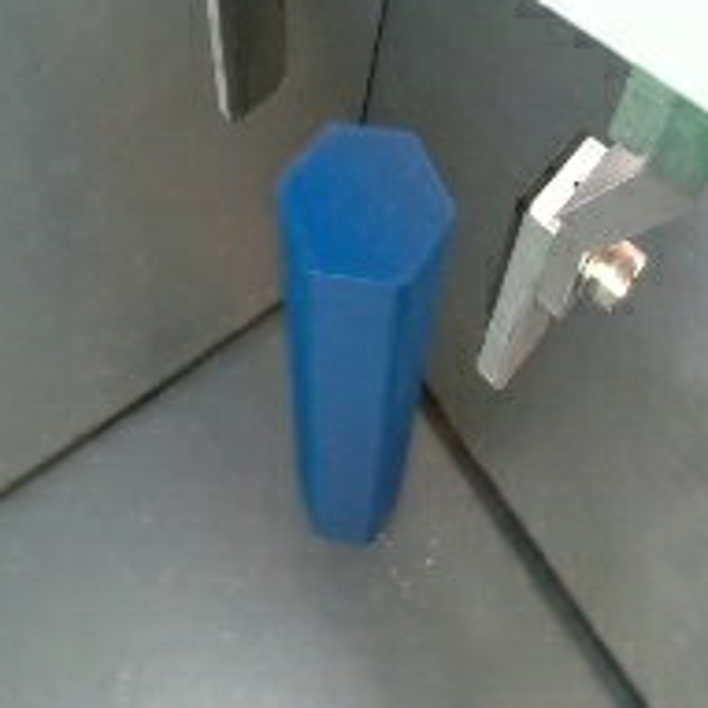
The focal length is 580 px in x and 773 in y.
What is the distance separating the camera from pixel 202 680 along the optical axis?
0.817ft

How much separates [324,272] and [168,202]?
0.17m

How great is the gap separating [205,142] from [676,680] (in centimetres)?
27.6

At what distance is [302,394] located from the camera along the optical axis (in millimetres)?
204

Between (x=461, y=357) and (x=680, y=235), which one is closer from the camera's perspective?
(x=680, y=235)

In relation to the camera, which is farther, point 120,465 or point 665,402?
point 120,465

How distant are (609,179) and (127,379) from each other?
251 millimetres

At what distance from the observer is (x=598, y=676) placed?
25.8 centimetres

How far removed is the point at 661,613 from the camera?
0.24m

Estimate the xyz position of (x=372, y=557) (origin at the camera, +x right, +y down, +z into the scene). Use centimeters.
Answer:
(0.8, 7.1, 27.5)

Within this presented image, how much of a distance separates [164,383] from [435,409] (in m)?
0.14

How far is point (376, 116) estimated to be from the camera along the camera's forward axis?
0.33 metres

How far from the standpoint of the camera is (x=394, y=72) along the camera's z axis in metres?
0.32

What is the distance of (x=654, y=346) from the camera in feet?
0.81

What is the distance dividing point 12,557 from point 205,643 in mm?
98

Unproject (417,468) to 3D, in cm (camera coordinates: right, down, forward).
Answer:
(3.1, 4.3, 29.5)

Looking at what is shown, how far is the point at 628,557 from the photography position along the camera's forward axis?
24.8cm

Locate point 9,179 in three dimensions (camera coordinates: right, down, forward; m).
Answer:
(-0.157, -0.060, 0.254)

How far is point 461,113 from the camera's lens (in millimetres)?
297

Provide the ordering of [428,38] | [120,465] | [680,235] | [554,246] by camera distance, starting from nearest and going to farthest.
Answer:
[554,246] < [680,235] < [120,465] < [428,38]

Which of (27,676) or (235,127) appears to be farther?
(235,127)

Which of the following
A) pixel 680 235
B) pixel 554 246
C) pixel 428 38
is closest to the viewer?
pixel 554 246

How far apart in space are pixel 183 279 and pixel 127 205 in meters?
0.04
